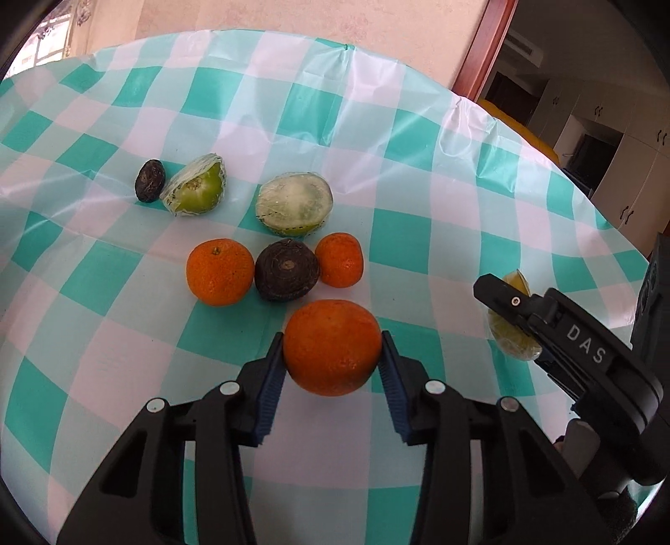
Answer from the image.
> How far from the camera would you say point x=490, y=286 is, in inches? Leave out the unit.
5.4
> Compared with point x=400, y=121, is point x=465, y=463 closer to the camera? Reply YES or NO.
YES
> How much depth separates point x=273, y=391 from point x=180, y=226, in inches? Leave out the unit.
3.8
> Is the gap between the camera and point x=137, y=145 smaller than 6 in? Reply YES or NO.
NO
> What's the distance to point x=250, y=234 from the camera position, in inches? Leave out the unit.
7.8
> What distance is there between point x=465, y=463 and point x=180, y=226, in inches? Leave out the unit.
8.9
